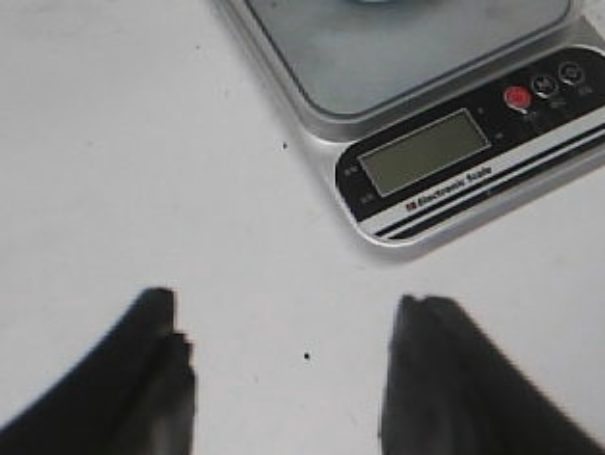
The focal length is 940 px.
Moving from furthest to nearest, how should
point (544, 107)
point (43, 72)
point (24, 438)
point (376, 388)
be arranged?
point (43, 72) > point (544, 107) > point (376, 388) > point (24, 438)

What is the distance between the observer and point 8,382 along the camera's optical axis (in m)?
0.380

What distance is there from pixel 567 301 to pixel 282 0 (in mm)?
177

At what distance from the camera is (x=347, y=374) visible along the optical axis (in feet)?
1.254

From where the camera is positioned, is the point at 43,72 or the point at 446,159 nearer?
the point at 446,159

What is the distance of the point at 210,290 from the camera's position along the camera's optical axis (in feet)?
1.298

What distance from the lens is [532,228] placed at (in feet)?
1.342

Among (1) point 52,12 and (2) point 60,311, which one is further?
(1) point 52,12

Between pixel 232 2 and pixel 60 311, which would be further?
pixel 232 2

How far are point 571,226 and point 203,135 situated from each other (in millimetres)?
167

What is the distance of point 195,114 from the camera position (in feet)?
1.409

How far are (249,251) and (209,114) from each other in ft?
0.231

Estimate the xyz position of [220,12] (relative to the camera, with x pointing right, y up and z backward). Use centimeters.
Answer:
(-4.0, 10.5, -45.3)

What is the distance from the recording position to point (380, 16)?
0.408 m

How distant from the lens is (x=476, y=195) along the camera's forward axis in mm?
395

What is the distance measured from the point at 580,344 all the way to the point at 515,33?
0.440 ft

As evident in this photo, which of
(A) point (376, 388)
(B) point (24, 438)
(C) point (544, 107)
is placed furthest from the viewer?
(C) point (544, 107)

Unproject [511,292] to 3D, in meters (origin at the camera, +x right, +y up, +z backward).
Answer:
(0.087, -0.027, -0.397)

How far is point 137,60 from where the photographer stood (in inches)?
17.37

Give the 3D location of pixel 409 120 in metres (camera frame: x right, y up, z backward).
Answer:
(0.046, 0.046, -0.405)

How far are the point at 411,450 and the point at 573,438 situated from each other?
0.027m

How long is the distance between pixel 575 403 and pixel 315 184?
0.139 m

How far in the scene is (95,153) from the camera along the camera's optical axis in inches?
16.58
